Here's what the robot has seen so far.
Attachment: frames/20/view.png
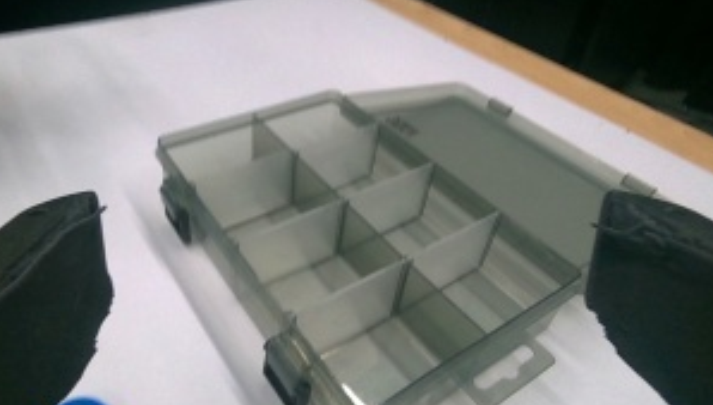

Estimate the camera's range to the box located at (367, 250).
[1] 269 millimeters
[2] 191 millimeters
1

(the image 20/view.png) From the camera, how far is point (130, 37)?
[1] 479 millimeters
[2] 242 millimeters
1

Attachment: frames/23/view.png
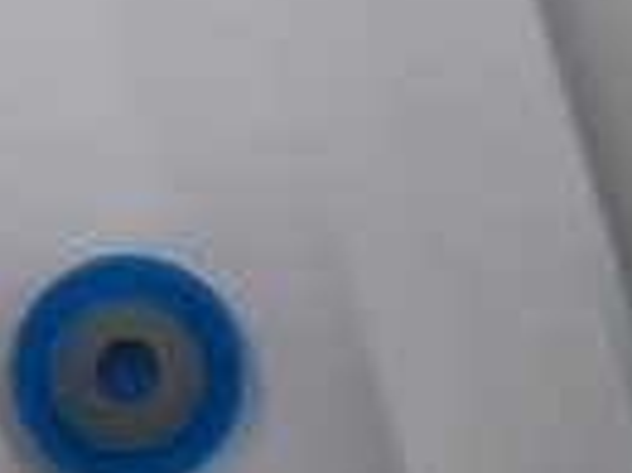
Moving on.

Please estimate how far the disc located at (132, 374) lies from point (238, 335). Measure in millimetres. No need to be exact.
14 millimeters

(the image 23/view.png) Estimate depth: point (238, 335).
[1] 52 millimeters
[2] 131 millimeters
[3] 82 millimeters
2

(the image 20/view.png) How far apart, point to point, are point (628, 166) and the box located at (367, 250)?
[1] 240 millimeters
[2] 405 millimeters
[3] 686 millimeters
1

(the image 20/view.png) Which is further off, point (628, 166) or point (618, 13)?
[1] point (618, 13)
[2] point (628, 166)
1

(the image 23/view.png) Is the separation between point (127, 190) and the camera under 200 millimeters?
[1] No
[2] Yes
2

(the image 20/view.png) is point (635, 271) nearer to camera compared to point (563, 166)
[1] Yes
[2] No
1

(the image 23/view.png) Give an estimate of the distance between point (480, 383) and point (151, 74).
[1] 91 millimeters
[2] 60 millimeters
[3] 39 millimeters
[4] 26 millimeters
2

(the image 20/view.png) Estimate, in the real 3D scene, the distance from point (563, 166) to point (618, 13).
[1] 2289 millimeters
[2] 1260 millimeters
2

